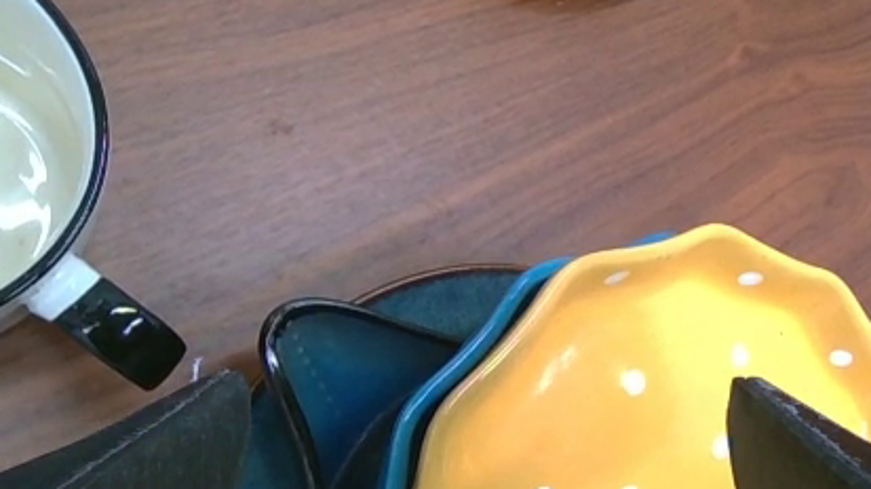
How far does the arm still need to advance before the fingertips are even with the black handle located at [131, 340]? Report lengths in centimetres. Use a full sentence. Only counting the approach direction, the black handle located at [131, 340] is forward of the fingertip plane by 3.1 centimetres.
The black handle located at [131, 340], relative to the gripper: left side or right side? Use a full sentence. To bring the tool in line with the black handle located at [131, 340], nudge it left.
